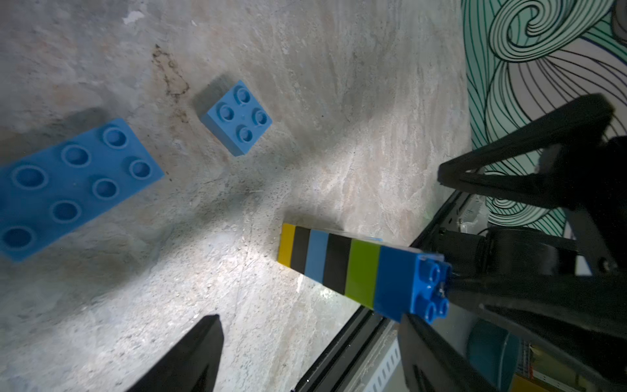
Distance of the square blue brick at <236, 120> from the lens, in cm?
Roughly 14.0 centimetres.
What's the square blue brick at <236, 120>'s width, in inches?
Close to 1.4 inches.
